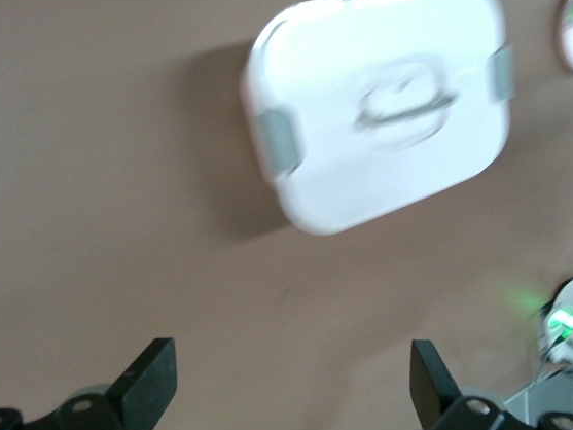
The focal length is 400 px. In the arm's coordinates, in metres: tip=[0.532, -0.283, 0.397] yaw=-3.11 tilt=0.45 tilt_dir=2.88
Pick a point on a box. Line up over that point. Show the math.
Box: at (383, 99)
Where the gripper would land: (180, 201)
Offset right in the picture ~ 0.210 m
Offset up in the picture ~ 0.121 m
Picture right, in the arm's axes = (cos(yaw), sin(yaw)) = (cos(-3.11), sin(-3.11)) = (-1.000, -0.032)
Picture up, in the arm's axes = (-sin(yaw), cos(yaw)) = (0.032, -1.000)
Move = offset right * picture right + offset up * picture up = 0.210 * (-1.000, -0.032) + 0.121 * (0.032, -1.000) = (-0.206, -0.128) m
Target = tip + move = (0.532, -0.283) + (-0.206, -0.128) = (0.326, -0.411) m
Length of the move = sqrt((-0.206)**2 + (-0.128)**2) = 0.243 m
Lined up before the move (within 0.02 m)? 0.243 >= 0.02, so no
